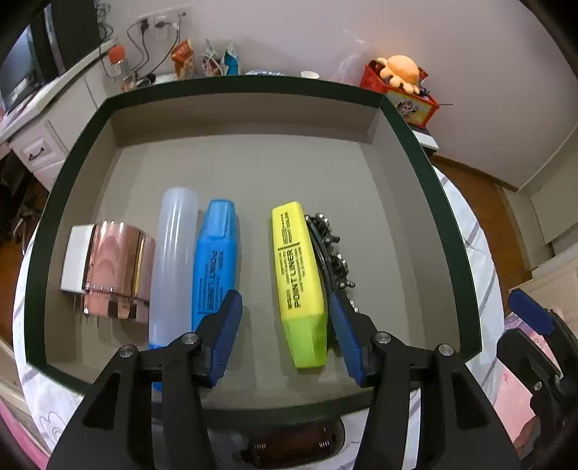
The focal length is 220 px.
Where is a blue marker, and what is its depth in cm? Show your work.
Pixel: (215, 258)
Opposite edges: (194, 264), (236, 267)
Size in the image = √((236 − 194)² + (267 − 264)²) = 42 px
True size ≈ 2.5 cm
Depth = focal length × true size ÷ size in the image = 220 × 2.5 ÷ 42 = 13.1 cm
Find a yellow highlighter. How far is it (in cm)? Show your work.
Pixel: (302, 306)
Opposite edges: (277, 289), (320, 281)
Size in the image = √((320 − 277)² + (289 − 281)²) = 44 px
True size ≈ 2.6 cm
Depth = focal length × true size ÷ size in the image = 220 × 2.6 ÷ 44 = 13.0 cm
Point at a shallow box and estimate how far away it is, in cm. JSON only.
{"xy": [259, 142], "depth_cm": 18.9}
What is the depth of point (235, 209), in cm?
14.5
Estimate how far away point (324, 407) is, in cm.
7.8
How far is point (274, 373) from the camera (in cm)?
11.7
